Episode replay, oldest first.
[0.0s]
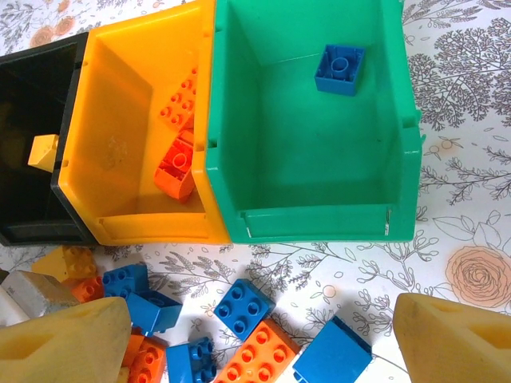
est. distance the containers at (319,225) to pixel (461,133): 12.8 cm
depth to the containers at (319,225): 20.1 cm
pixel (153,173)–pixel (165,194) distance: 2.7 cm
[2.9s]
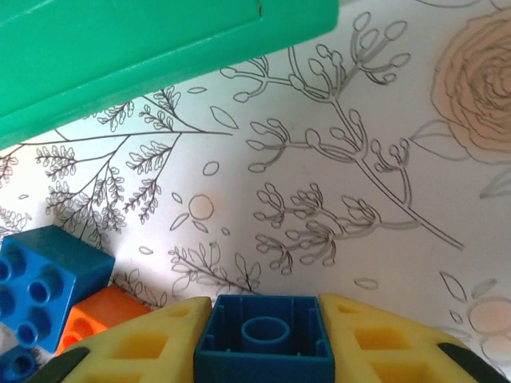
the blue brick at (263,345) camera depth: 7.9 cm
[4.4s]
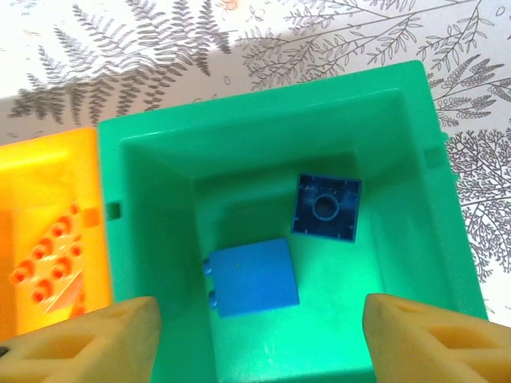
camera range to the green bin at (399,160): 11.7 cm
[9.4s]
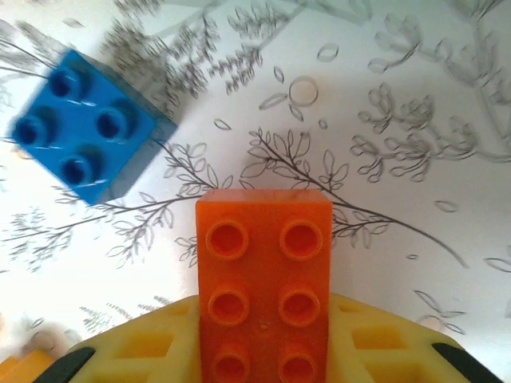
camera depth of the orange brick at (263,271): 7.3 cm
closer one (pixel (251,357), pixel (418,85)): pixel (251,357)
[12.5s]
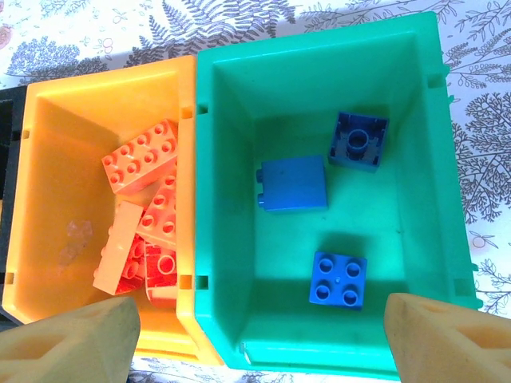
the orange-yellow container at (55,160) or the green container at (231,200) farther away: the orange-yellow container
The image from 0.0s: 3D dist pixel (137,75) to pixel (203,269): 19.8 cm
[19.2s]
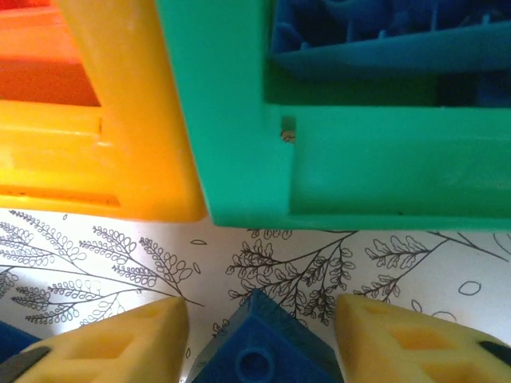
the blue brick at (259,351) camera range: 7.0 cm
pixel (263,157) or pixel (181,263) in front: pixel (263,157)
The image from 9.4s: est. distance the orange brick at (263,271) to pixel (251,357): 2.2 cm
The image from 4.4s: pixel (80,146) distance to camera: 11.6 cm
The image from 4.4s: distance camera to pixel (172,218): 14.6 cm
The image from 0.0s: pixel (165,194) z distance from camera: 28.8 cm
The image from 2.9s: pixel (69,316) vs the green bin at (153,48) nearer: the green bin at (153,48)
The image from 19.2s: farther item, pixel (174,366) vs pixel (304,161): pixel (174,366)
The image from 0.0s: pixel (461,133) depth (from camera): 22.4 cm
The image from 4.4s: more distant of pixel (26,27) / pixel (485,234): pixel (26,27)
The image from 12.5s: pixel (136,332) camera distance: 9.3 cm
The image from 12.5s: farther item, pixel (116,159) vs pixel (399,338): pixel (116,159)
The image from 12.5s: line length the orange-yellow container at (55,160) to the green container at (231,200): 12.7 cm
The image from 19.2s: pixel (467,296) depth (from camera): 9.2 cm
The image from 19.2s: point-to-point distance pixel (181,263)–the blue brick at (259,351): 3.9 cm
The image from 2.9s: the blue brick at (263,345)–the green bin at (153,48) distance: 7.6 cm
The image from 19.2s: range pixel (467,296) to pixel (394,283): 2.2 cm
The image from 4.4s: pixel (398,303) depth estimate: 8.3 cm
